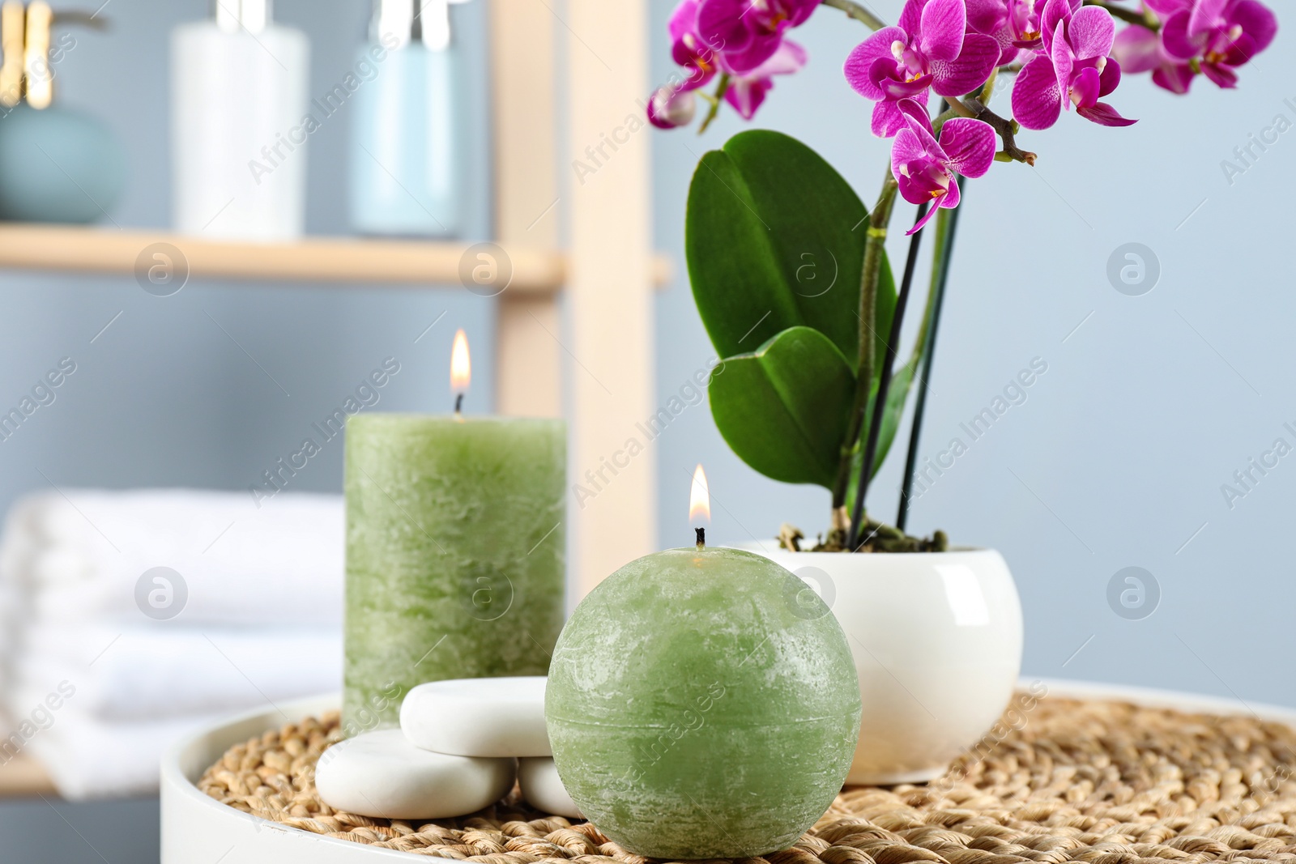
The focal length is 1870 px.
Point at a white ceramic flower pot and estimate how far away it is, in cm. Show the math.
Location: (920, 649)
Endpoints: (894, 553), (946, 766)
Size in pixels = sqrt((946 - 894)**2 + (766 - 553)**2) = 219 px
True size ~ 6.8 cm
Depth = focal length * true size / size in pixels = 1870 * 6.8 / 219 = 58.1 cm
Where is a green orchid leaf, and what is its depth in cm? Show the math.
Location: (778, 246)
Endpoints: (726, 142), (853, 365)
Size in pixels = sqrt((853 - 726)**2 + (365 - 142)**2) = 257 px
True size ~ 8.4 cm
Depth = focal length * true size / size in pixels = 1870 * 8.4 / 257 = 61.1 cm
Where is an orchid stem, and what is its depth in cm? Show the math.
Location: (866, 332)
Endpoints: (846, 531), (889, 163)
Size in pixels = sqrt((889 - 846)**2 + (531 - 163)**2) = 371 px
True size ~ 11.3 cm
Depth = focal length * true size / size in pixels = 1870 * 11.3 / 371 = 57.0 cm
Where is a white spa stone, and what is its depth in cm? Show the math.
Location: (408, 779)
Endpoints: (315, 771), (512, 786)
Size in pixels = sqrt((512 - 315)**2 + (786 - 771)**2) = 198 px
True size ~ 5.7 cm
Depth = focal length * true size / size in pixels = 1870 * 5.7 / 198 = 53.8 cm
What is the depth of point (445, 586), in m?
0.587
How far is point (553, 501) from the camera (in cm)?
60.1
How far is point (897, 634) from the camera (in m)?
0.573
